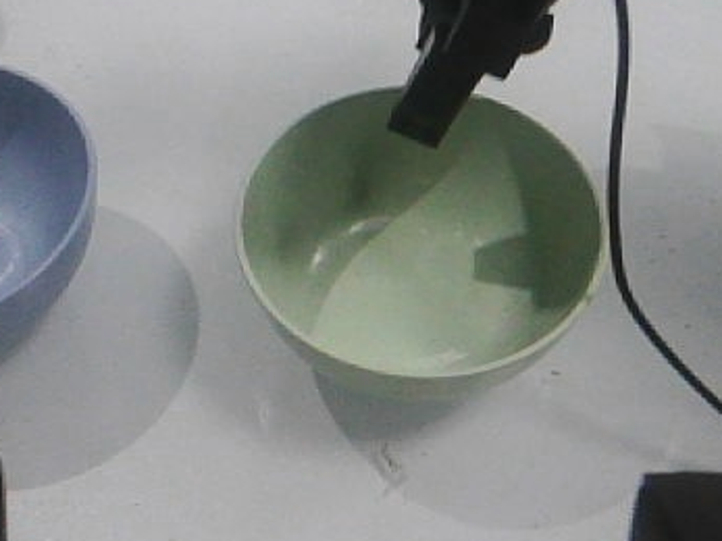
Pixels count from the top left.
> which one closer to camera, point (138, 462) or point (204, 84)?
point (138, 462)
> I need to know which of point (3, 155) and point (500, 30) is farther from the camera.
point (3, 155)
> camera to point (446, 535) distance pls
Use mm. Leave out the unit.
357
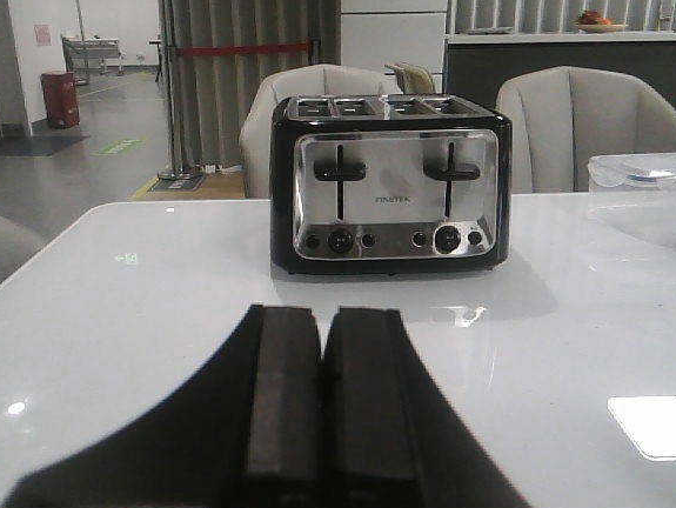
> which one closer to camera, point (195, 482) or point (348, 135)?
point (195, 482)
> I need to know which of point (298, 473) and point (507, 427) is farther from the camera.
point (507, 427)
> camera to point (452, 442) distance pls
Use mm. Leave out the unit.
79
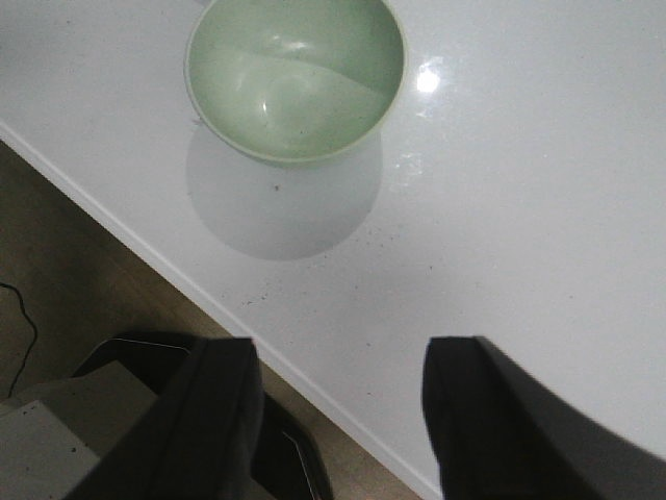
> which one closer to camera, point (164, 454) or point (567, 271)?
point (164, 454)
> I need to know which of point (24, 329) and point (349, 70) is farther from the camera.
point (24, 329)
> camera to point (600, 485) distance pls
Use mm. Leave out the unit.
66
